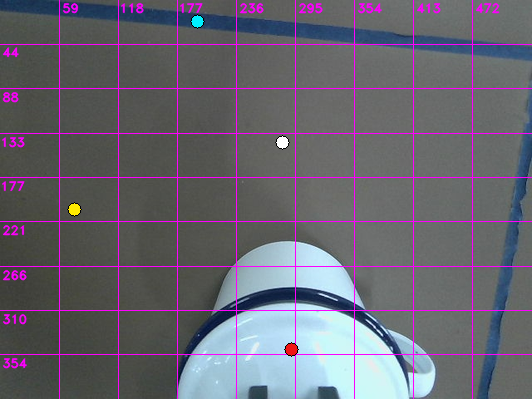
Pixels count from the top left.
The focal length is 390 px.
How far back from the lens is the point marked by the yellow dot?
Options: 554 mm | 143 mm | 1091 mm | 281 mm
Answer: 281 mm
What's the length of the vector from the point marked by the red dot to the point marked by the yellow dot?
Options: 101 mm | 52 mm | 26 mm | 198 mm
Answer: 198 mm
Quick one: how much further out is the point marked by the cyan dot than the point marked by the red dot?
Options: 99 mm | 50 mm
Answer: 99 mm
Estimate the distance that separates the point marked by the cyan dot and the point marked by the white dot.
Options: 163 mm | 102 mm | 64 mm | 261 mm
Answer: 102 mm
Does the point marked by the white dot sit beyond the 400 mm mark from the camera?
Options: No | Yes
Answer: No
